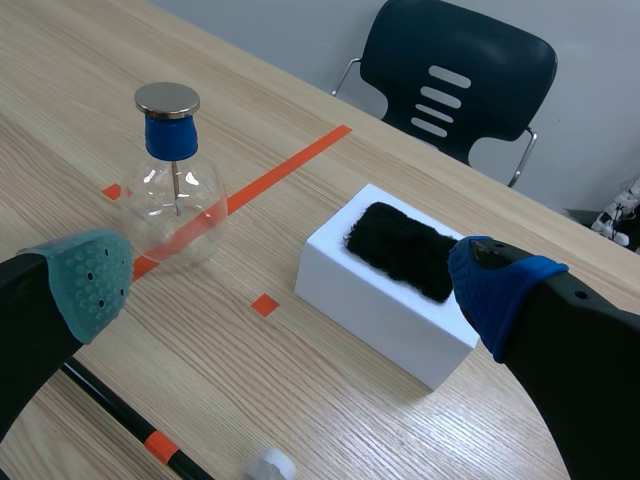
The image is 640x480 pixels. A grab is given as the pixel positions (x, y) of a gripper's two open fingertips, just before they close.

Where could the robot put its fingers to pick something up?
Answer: [[108, 132], [227, 140]]

